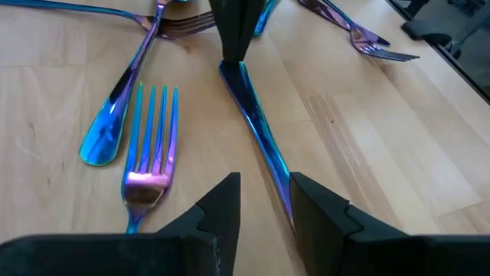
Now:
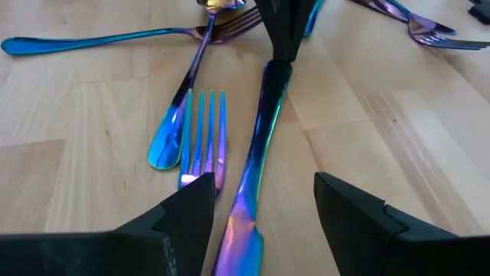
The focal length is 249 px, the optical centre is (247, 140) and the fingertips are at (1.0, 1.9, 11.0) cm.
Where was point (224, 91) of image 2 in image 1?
[177, 88]
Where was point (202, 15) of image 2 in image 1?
[152, 4]
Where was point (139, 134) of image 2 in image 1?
[70, 128]
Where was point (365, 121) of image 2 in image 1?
[306, 121]
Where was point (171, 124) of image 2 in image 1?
[107, 117]
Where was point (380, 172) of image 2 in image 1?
[317, 169]
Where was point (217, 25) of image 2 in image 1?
[166, 19]
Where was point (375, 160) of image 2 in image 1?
[313, 158]
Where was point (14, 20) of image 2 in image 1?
out of view
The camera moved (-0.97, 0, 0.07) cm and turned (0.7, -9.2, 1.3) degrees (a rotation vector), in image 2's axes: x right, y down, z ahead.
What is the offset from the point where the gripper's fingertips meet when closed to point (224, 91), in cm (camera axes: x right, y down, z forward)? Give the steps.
In image 1: (177, 88)
Lens distortion: small
Without the rotation = (177, 88) rotated by (-0.7, 9.2, -1.3) degrees = (218, 94)
Parallax in x = 218 - 224 = -6 px, too small to triangulate
Estimated depth: about 17.1 cm
Right of the camera = (x - centre x) * depth / focal length = (224 - 247) * 17.1 / 249 = -1.6 cm
Down from the camera = (y - centre y) * depth / focal length = (91 - 140) * 17.1 / 249 = -3.4 cm
Offset = (right, down, depth) - fingertips = (-1.6, -3.4, 17.1) - (1.0, 1.9, 11.0) = (-2.6, -5.3, 6.1) cm
Is that point where the fingertips would close? no
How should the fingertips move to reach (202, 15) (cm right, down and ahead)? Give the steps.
In image 1: (152, 4)
Lens distortion: small
Without the rotation = (152, 4) rotated by (-0.7, 9.2, -1.3) degrees = (193, 16)
Parallax in x = 193 - 202 = -9 px, too small to triangulate
Estimated depth: about 22.3 cm
Right of the camera = (x - centre x) * depth / focal length = (202 - 247) * 22.3 / 249 = -4.0 cm
Down from the camera = (y - centre y) * depth / focal length = (15 - 140) * 22.3 / 249 = -11.2 cm
Offset = (right, down, depth) - fingertips = (-4.0, -11.2, 22.3) - (1.0, 1.9, 11.0) = (-5.0, -13.1, 11.3) cm
Is that point where the fingertips would close? no
